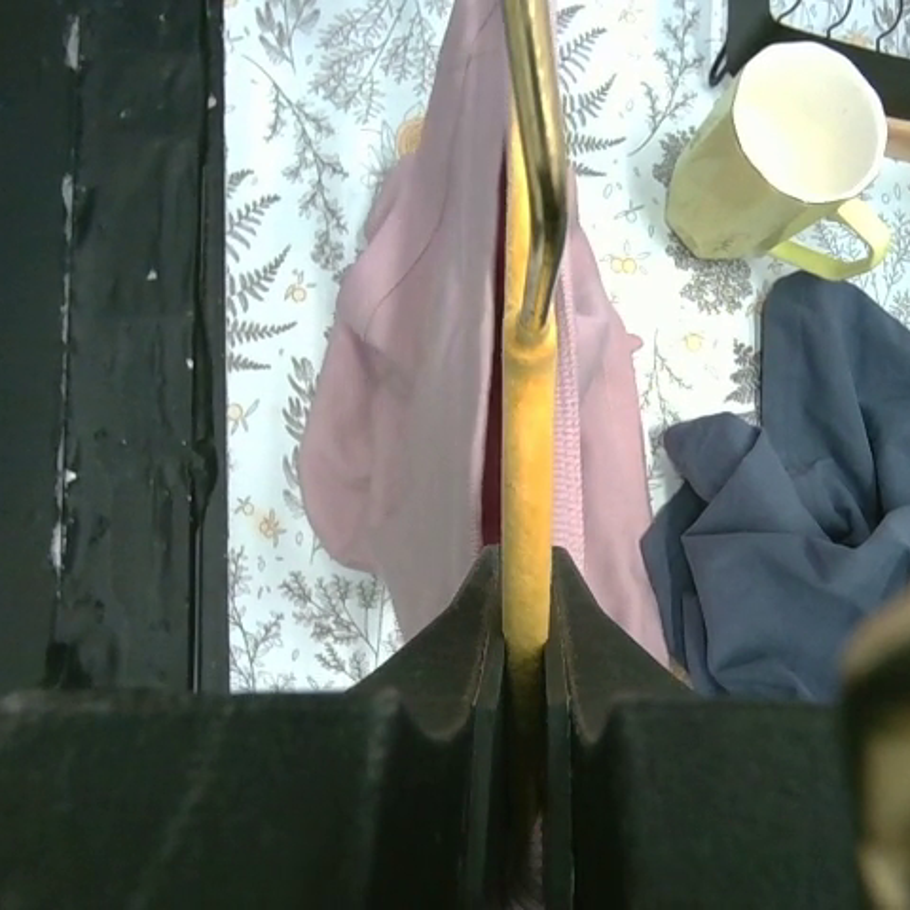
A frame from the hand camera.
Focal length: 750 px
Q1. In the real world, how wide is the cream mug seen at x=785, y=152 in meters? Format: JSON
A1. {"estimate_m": 0.093}

